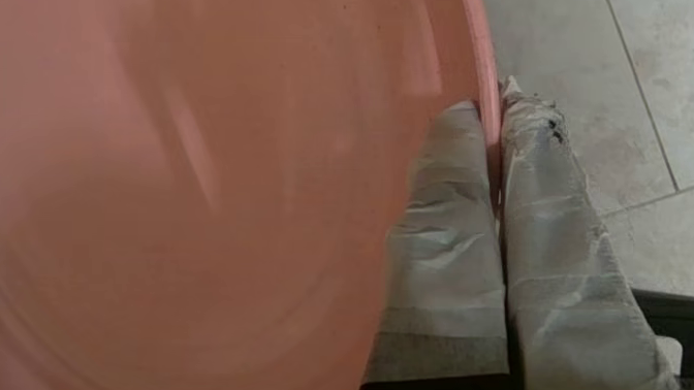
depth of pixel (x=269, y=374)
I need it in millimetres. Somewhere near 184 mm.
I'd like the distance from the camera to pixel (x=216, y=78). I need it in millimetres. Roughly 176 mm from the viewpoint.
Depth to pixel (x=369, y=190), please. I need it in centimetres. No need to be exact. 16 cm.
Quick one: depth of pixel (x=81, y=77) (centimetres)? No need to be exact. Pixel (x=81, y=77) sits about 19 cm away.
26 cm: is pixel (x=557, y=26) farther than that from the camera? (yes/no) Yes.
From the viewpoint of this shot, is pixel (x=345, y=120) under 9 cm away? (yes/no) No.
